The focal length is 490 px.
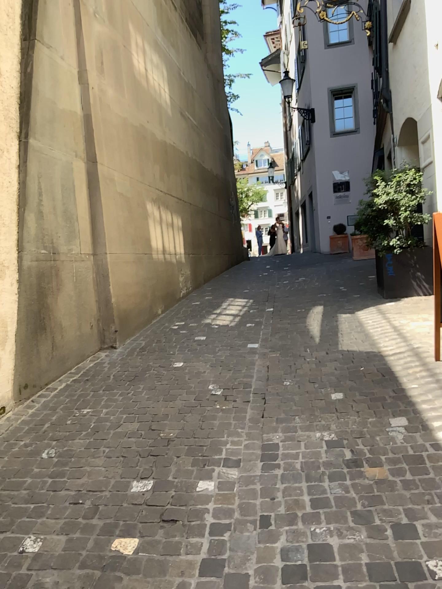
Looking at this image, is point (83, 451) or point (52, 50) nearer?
point (83, 451)

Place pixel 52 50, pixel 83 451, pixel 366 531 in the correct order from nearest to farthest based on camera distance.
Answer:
pixel 366 531
pixel 83 451
pixel 52 50

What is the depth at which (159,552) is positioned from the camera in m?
2.03

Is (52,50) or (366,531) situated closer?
(366,531)

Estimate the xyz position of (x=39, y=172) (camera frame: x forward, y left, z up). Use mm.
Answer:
(4035, 1491, 981)

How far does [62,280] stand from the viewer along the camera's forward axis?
432cm

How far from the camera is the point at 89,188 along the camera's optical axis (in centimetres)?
488

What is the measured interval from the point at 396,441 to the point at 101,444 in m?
1.69

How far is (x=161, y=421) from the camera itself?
10.6ft

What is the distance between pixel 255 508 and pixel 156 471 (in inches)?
24.3

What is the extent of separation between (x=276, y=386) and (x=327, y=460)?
1.14m

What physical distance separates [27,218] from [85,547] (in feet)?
8.45

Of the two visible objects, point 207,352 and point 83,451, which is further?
point 207,352

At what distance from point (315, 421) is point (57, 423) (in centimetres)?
169

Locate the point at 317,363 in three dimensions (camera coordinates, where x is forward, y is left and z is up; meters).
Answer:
(4.10, -0.79, -0.59)

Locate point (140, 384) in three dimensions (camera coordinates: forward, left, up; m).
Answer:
(3.91, 0.64, -0.72)

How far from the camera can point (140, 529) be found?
2.18 m

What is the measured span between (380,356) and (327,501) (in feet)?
6.54

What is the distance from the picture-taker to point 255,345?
4.80 metres

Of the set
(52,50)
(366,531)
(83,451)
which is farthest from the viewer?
(52,50)

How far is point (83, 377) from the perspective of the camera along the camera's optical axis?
416cm

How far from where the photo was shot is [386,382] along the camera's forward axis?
3482 millimetres

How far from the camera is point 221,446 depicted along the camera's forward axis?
9.34 feet
